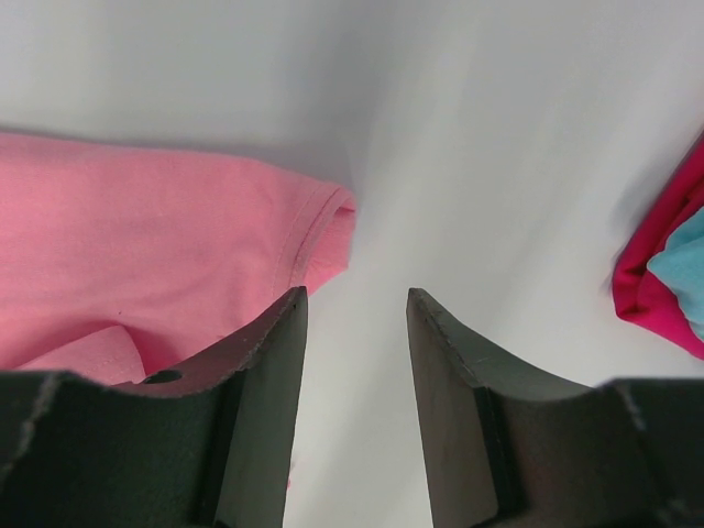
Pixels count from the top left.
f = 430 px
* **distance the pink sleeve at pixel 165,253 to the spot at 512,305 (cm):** 18.0
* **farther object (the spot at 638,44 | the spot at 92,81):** spot at 638,44
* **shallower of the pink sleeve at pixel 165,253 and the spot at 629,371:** pink sleeve at pixel 165,253
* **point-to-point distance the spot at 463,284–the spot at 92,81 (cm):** 19.1
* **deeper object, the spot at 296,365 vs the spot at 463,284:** spot at 463,284
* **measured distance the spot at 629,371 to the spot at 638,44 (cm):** 19.0
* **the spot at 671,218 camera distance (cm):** 22.4
